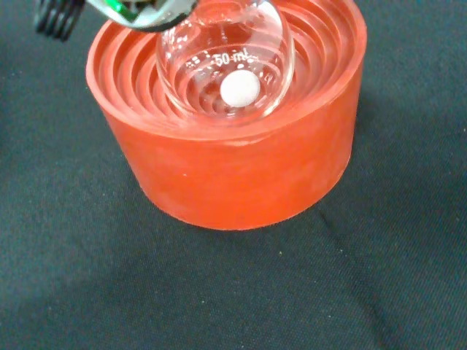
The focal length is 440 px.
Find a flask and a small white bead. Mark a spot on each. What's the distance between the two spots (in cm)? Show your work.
Flask: pixel (227, 63), depth ≈ 14.3 cm
Small white bead: pixel (239, 87), depth ≈ 14.1 cm
Offset in the image plane ≈ 0.9 cm
Depth offset = 14.3 - 14.1 = 0.2 cm
Distance = √(offset in the image plane² + depth offset²) = √(0.9² + 0.2²) = 0.9 cm
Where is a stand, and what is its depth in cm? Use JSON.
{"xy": [233, 176], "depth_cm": 13.9}
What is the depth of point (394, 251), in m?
0.151
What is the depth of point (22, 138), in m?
0.208
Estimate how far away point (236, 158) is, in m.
0.132
